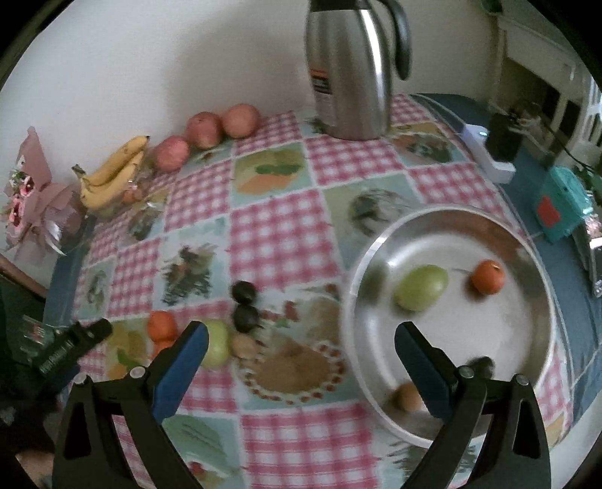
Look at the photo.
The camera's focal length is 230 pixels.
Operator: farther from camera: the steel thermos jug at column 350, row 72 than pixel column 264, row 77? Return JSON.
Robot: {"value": false}
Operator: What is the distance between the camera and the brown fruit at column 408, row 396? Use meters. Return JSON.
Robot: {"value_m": 0.15}
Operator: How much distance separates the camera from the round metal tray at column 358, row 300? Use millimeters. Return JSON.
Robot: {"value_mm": 192}
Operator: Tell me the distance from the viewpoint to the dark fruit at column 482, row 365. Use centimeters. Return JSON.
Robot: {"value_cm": 14}
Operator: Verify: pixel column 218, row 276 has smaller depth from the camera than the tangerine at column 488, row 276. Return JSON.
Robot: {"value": false}
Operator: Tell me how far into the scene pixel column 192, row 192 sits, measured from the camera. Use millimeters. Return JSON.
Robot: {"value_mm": 344}
